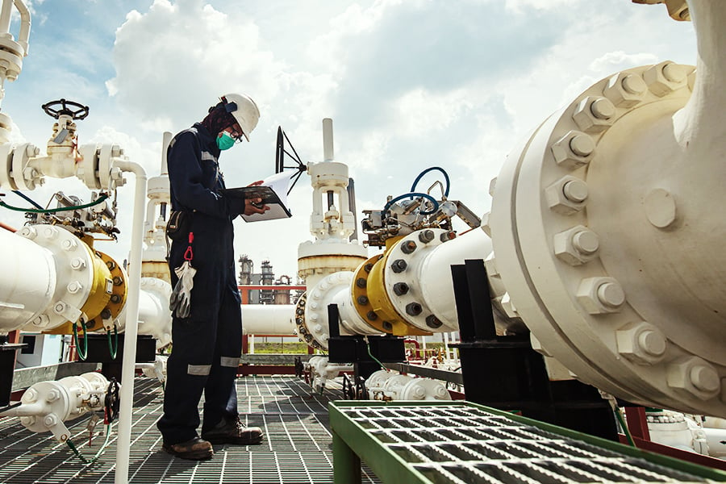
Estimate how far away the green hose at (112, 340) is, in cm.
309.5
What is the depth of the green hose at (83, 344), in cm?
249.0
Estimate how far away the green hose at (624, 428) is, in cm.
134.0
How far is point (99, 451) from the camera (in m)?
1.846
